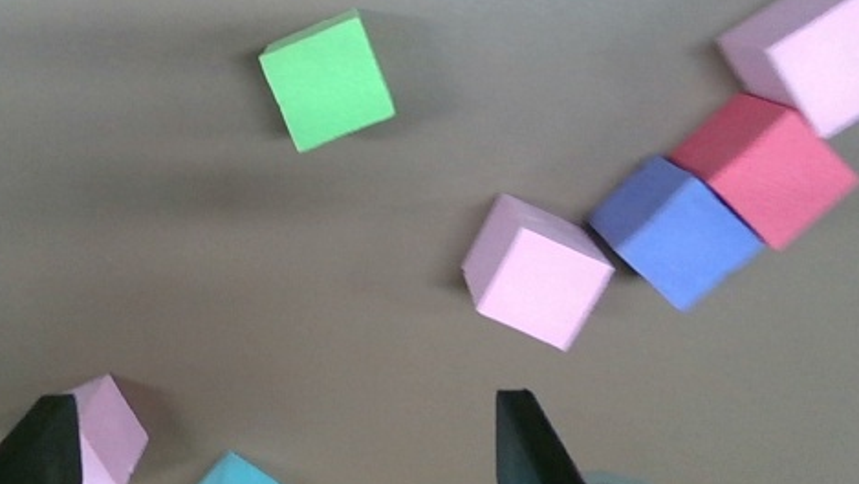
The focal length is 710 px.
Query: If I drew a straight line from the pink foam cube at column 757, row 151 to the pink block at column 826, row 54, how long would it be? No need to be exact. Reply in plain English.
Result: Estimated: 6 cm.
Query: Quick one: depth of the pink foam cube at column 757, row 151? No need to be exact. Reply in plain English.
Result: That's 39 cm.
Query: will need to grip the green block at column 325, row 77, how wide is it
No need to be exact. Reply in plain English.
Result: I'd put it at 6 cm.
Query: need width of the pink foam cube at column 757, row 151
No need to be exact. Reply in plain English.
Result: Around 8 cm, I'd say.
